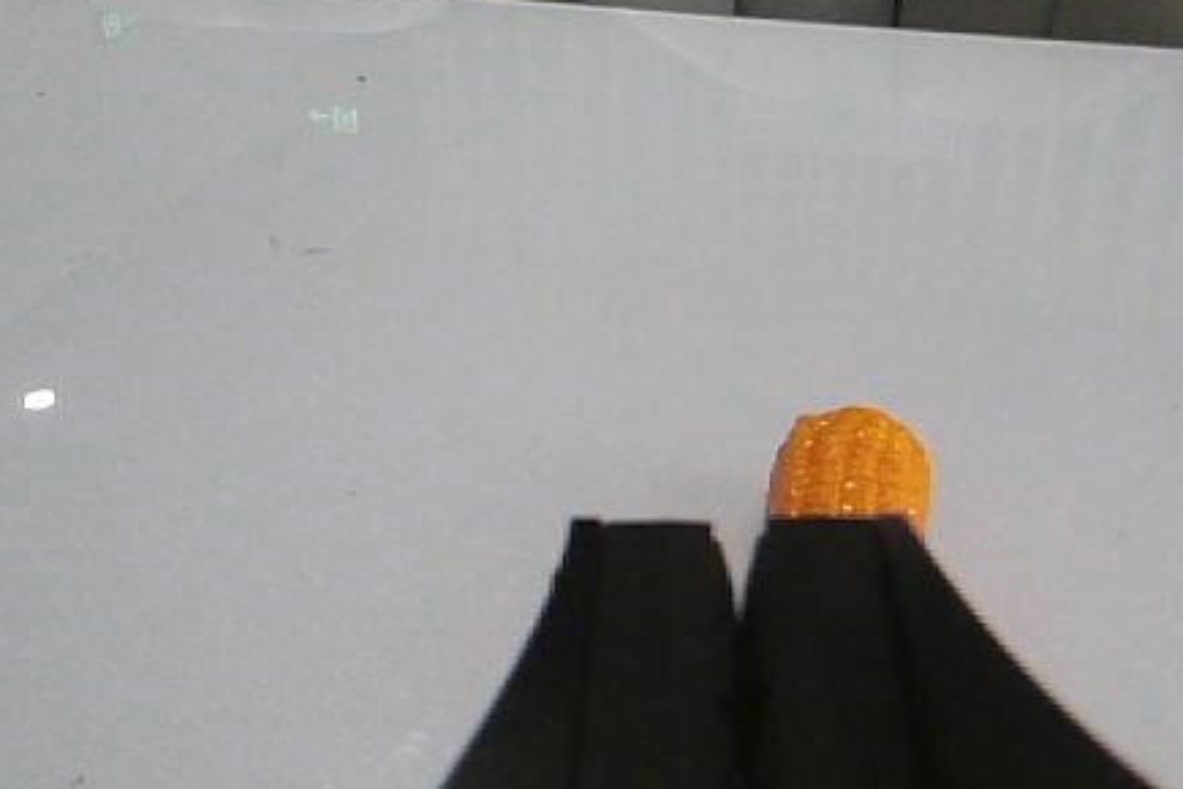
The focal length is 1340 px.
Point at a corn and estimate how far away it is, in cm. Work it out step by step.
Pixel: (852, 466)
Opposite edges: (777, 458), (931, 475)
Apparent span = √((931 - 777)² + (475 - 458)²) = 155 px
True span ≈ 4.4 cm
Depth = focal length · true span / apparent span = 1340 · 4.4 / 155 = 38.0 cm
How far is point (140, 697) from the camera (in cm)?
34.5
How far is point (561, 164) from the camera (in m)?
0.662
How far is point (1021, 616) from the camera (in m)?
0.383
